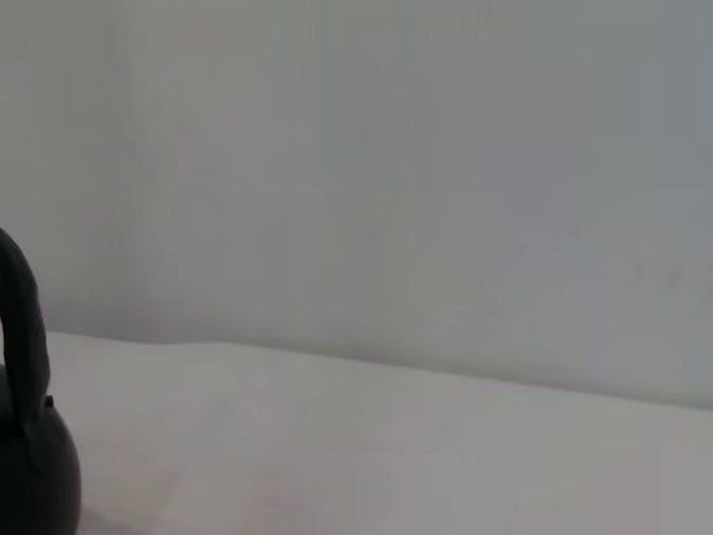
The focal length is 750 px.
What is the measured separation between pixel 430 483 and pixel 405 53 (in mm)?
269

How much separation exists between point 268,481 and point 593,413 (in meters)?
0.22

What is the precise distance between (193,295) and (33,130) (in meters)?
0.16

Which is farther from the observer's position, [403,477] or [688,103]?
[688,103]

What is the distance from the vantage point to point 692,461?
0.42 m

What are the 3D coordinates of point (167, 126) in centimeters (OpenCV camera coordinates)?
(-13.2, -9.8, 52.5)

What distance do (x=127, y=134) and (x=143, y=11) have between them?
83 millimetres

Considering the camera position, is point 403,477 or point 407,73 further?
point 407,73

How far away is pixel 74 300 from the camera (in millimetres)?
572

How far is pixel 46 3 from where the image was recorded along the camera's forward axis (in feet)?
1.70

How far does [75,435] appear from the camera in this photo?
0.40 metres

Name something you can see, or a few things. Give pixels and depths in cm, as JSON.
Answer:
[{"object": "handle", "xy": [10, 303], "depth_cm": 22.9}]

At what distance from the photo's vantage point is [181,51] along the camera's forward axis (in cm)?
51.0

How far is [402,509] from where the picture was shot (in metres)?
0.36

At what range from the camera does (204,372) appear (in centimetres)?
49.2

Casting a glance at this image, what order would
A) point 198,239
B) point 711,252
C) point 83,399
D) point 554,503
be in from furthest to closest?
point 198,239, point 711,252, point 83,399, point 554,503

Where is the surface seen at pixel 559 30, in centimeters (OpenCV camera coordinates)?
(12.5, -14.6, 46.8)

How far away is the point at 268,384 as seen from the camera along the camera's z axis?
1.579ft
